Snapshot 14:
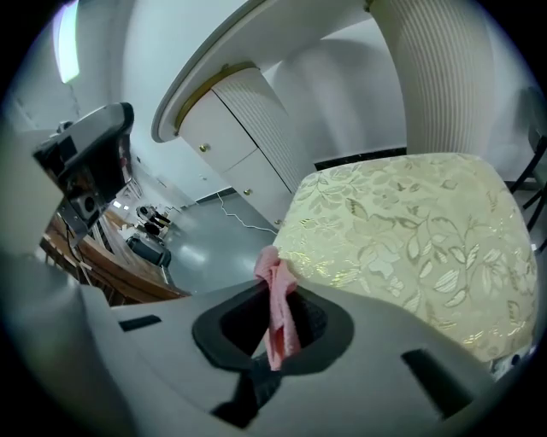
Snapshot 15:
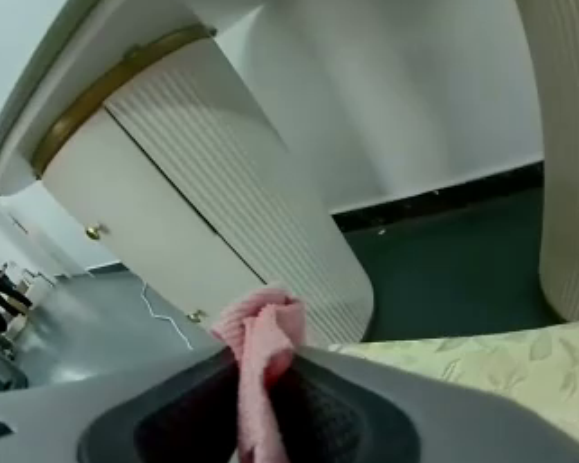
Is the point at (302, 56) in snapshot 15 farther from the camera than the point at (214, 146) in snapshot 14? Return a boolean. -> true
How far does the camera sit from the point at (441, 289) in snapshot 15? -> roughly 661 mm
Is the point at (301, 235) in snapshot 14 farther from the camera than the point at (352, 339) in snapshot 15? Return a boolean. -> false
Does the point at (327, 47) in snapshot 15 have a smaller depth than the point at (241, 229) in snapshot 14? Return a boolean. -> true
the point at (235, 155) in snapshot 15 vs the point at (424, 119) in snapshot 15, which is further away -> the point at (424, 119) in snapshot 15
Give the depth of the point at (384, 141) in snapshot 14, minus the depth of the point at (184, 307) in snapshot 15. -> 90 mm
